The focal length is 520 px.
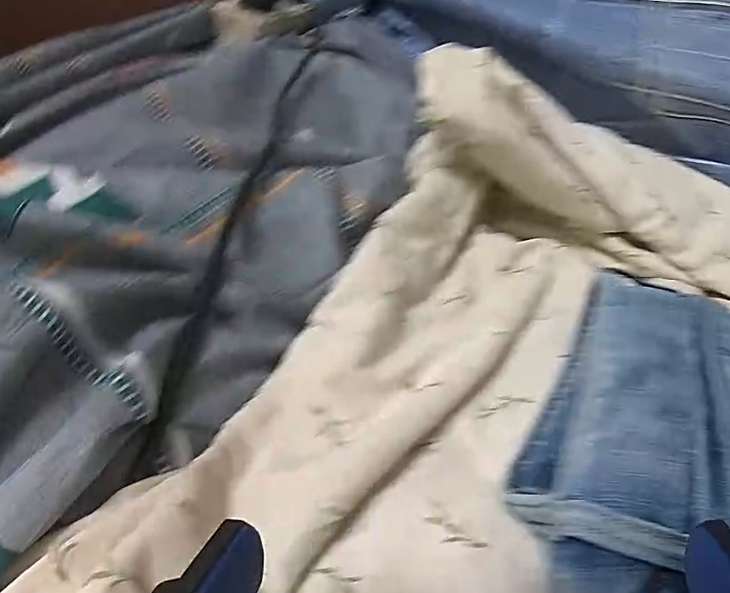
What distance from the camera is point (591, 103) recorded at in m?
0.354

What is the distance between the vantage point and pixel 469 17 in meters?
0.374

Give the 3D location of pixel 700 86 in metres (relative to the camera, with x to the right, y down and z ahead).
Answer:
(0.234, -0.168, 0.303)

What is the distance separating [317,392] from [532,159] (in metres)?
0.192

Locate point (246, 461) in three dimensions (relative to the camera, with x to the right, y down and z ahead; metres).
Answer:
(-0.046, 0.060, 0.186)

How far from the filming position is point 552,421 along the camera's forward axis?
7.72 inches

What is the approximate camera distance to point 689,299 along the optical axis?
20.9 centimetres

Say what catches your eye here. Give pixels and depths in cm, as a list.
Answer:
- cream leaf-print bedsheet (405, 389): 22.6 cm

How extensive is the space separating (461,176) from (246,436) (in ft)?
0.681

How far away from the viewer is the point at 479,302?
0.283m

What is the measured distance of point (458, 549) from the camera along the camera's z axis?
0.164 metres

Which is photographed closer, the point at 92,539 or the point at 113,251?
the point at 92,539

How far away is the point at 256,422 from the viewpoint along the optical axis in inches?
7.96

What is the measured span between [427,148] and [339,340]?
168 millimetres

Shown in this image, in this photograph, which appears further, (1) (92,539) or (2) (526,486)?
(2) (526,486)

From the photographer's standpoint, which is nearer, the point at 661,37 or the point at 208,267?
the point at 208,267

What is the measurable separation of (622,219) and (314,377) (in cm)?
22.8

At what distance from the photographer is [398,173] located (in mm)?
308
